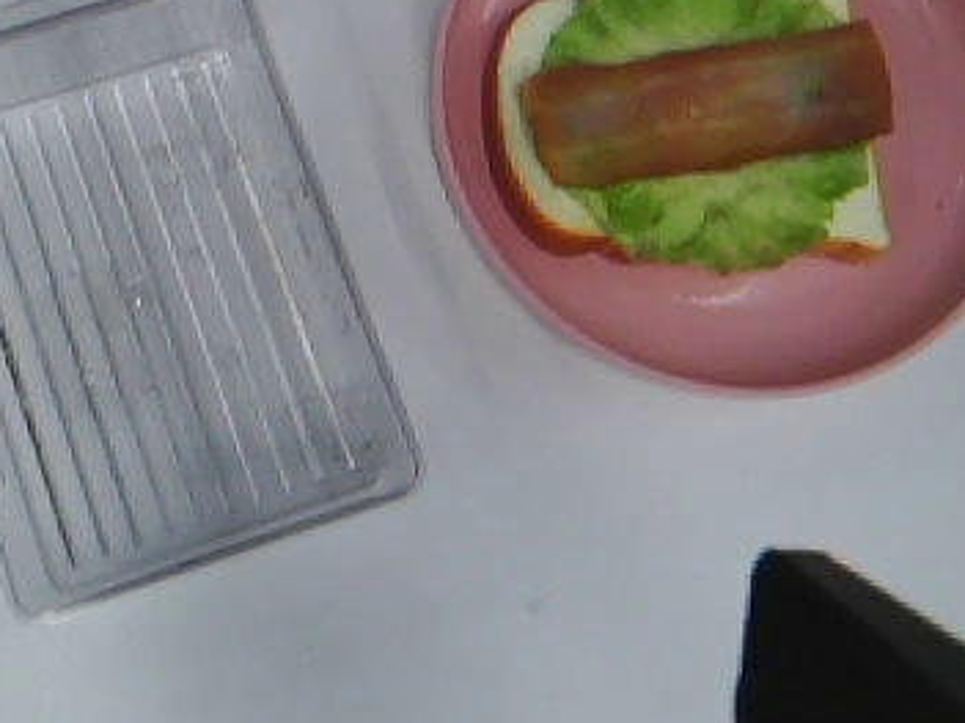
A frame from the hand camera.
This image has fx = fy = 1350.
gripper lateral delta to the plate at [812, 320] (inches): right 7.4
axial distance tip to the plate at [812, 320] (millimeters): 340
